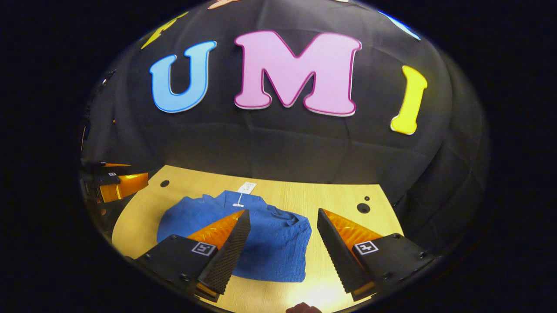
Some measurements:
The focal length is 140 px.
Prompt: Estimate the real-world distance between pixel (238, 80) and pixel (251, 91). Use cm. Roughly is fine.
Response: 6cm

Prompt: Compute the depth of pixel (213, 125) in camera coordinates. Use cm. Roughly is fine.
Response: 43cm

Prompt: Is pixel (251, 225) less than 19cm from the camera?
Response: No

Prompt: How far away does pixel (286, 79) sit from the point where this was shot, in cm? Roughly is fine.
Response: 32cm

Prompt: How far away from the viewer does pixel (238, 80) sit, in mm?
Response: 326mm

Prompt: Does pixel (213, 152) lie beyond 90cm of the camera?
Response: No

